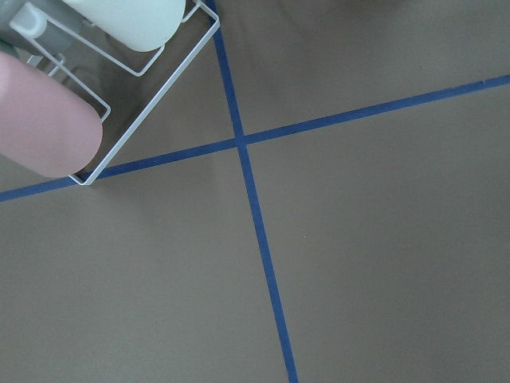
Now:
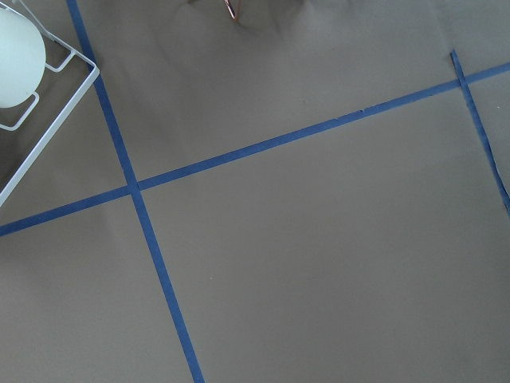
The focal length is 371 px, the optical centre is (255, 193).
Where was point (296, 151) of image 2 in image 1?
[405, 119]
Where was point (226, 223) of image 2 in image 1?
[326, 184]
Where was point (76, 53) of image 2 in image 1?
[200, 5]
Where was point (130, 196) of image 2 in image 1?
[236, 149]
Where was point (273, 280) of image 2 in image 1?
[366, 247]
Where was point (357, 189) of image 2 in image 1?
[466, 165]
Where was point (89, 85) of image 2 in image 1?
[209, 38]
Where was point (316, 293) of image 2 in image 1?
[409, 265]
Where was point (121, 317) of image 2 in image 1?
[218, 260]
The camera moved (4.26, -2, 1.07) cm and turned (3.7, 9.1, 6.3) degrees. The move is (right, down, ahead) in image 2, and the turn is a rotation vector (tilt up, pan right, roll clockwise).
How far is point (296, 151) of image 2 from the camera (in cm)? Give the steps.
Match in image 1: (405, 119)
Lens distortion: small
Corrected for the turn = (405, 119) rotated by (-3.7, -9.1, -6.3) degrees = (332, 135)
Shift in x = 332 - 296 = 36 px
Pixels from centre = 332 - 255 = 77 px
Depth = (focal length · move right - pixels from centre · move ahead) / shift = (371 · 4.26 - 77 · 1.07) / 36 = (1580.46 - 82.39) / 36 = 1498.07 / 36 = 41.6 cm
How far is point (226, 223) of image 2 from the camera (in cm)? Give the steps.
Match in image 1: (326, 184)
Lens distortion: small
Corrected for the turn = (326, 184) rotated by (-3.7, -9.1, -6.3) degrees = (266, 204)
Shift in x = 266 - 226 = 40 px
Pixels from centre = 266 - 255 = 11 px
Depth = (focal length · move right - pixels from centre · move ahead) / shift = (371 · 4.26 - 11 · 1.07) / 40 = (1580.46 - 11.77) / 40 = 1568.69 / 40 = 39.2 cm
